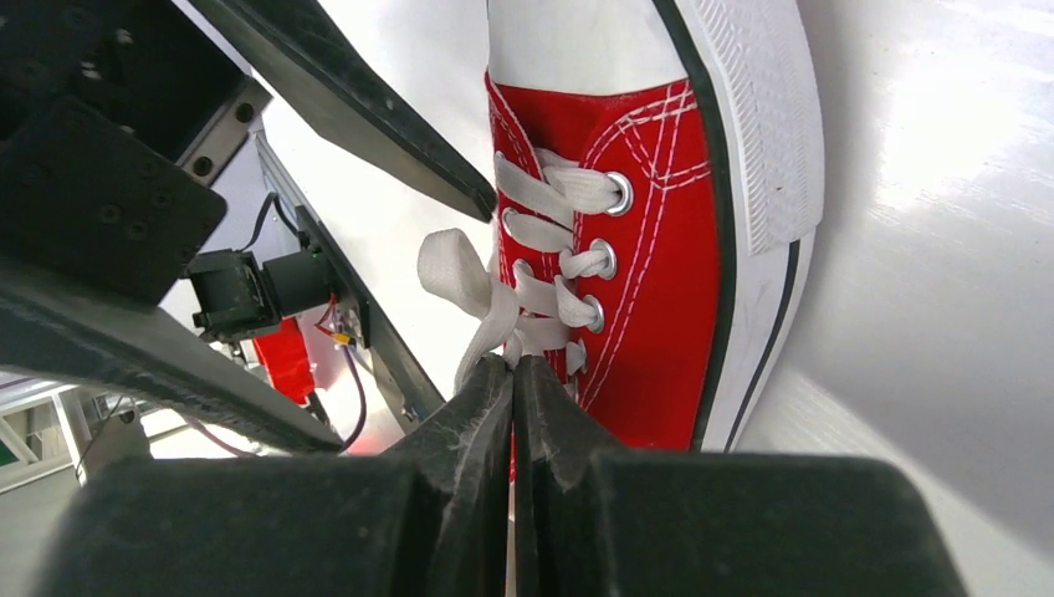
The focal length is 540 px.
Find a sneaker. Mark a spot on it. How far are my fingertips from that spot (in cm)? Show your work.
Where the fingertips would meet: pixel (513, 362), depth ≈ 14.9 cm
Sneaker: pixel (656, 102), depth ≈ 10.7 cm
Ahead = object depth - fingertip depth = 10.7 - 14.9 = -4.2 cm
Right of the fingertips ≈ 2.9 cm
Down from the fingertips ≈ -5.7 cm
Straight-line distance = √(ahead² + right² + down²) = √((-4.2)² + 2.9² + (-5.7)²) = 7.7 cm
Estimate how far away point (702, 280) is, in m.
0.12
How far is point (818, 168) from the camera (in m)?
0.11
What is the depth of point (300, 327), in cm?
100.6
